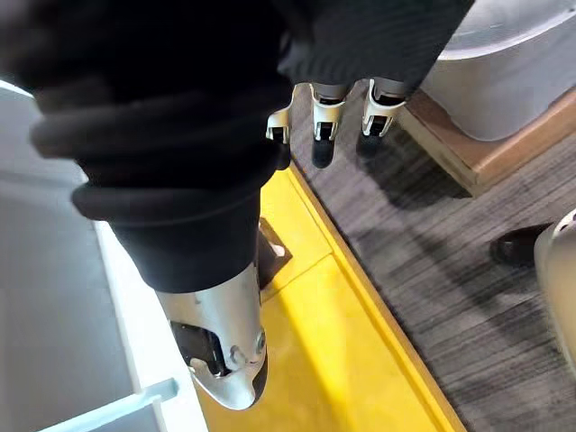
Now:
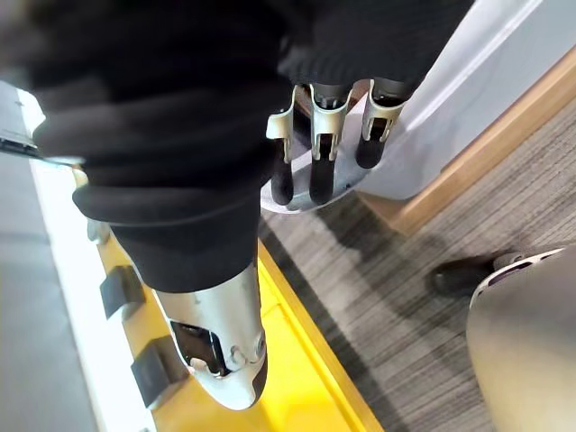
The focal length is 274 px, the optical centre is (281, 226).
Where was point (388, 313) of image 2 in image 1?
[440, 278]
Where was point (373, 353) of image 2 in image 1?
[419, 319]
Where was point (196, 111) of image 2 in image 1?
on the gripper
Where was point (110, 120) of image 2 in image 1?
on the gripper
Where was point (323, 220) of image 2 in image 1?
[374, 179]
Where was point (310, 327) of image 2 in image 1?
[364, 280]
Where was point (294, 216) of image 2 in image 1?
[341, 175]
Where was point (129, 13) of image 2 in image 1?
on the gripper
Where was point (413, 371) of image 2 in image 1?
[463, 339]
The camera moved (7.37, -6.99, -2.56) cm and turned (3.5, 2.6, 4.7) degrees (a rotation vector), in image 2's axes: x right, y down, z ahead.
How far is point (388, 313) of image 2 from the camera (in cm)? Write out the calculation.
In image 1: (440, 278)
Lens distortion: small
Corrected for the turn = (440, 278) rotated by (-3.5, -2.6, -4.7) degrees = (430, 281)
Disparity in x = 430 - 388 = 42 px
Pixels from centre = 430 - 281 = 149 px
Depth = (focal length × move right - pixels from centre × move ahead) / disparity = (274 × 7.37 - 149 × (-2.56)) / 42 = (2019.38 - (-381.44)) / 42 = 2400.82 / 42 = 57.2 cm
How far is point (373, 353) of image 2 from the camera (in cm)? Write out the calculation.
In image 1: (419, 319)
Lens distortion: small
Corrected for the turn = (419, 319) rotated by (-3.5, -2.6, -4.7) degrees = (414, 325)
Disparity in x = 414 - 373 = 41 px
Pixels from centre = 414 - 281 = 133 px
Depth = (focal length × move right - pixels from centre × move ahead) / disparity = (274 × 7.37 - 133 × (-2.56)) / 41 = (2019.38 - (-340.48)) / 41 = 2359.86 / 41 = 57.6 cm
